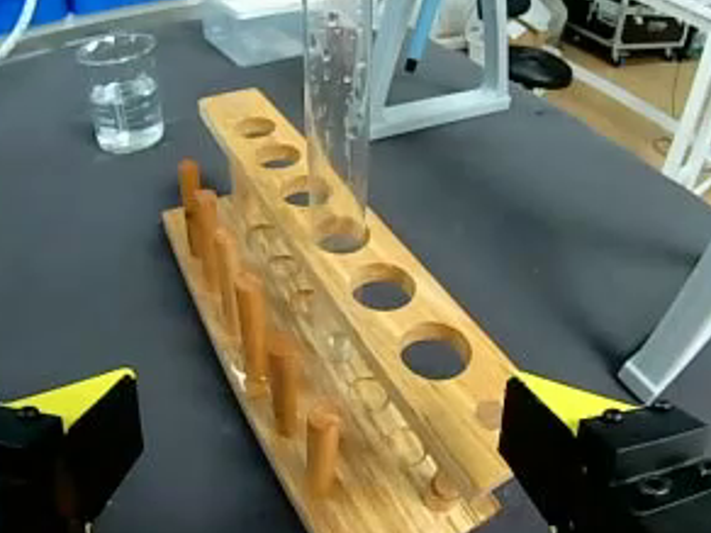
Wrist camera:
The depth of the tube at (339, 45) is 13.2 cm.
The camera depth at point (159, 531) is 18.1 cm.
Measured from the camera, point (66, 354) is 23.9 cm away.
